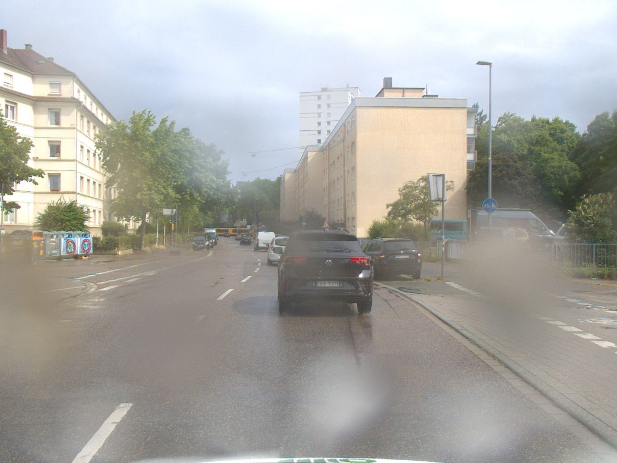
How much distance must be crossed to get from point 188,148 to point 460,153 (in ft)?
108

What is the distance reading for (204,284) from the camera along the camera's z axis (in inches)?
733

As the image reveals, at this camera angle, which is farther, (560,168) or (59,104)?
(560,168)

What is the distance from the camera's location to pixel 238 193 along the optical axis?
75.8 metres

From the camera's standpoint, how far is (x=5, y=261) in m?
34.9

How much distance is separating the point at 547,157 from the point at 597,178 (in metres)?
6.85

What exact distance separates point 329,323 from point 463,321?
7.38ft

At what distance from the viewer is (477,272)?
2334 cm

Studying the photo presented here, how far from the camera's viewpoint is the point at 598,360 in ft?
23.0

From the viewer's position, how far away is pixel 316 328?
35.5 ft

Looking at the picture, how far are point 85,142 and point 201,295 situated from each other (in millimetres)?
53854

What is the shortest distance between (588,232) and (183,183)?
3455 cm

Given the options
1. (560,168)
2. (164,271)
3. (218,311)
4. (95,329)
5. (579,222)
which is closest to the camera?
(95,329)

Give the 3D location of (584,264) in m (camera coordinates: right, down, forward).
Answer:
(9.49, 1.07, 21.71)

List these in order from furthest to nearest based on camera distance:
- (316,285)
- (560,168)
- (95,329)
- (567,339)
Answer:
1. (560,168)
2. (316,285)
3. (95,329)
4. (567,339)

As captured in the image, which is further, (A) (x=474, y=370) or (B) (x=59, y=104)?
(B) (x=59, y=104)

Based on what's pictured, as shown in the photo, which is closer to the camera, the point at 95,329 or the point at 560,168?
the point at 95,329

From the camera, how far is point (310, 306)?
1094cm

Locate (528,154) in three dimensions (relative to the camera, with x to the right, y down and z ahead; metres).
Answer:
(25.39, -8.50, 72.38)

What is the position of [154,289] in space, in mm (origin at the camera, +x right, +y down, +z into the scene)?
(-4209, 1519, 16951)

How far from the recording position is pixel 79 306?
12.9 m

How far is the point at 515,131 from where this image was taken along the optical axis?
2894 inches

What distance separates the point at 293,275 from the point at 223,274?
12.6 meters
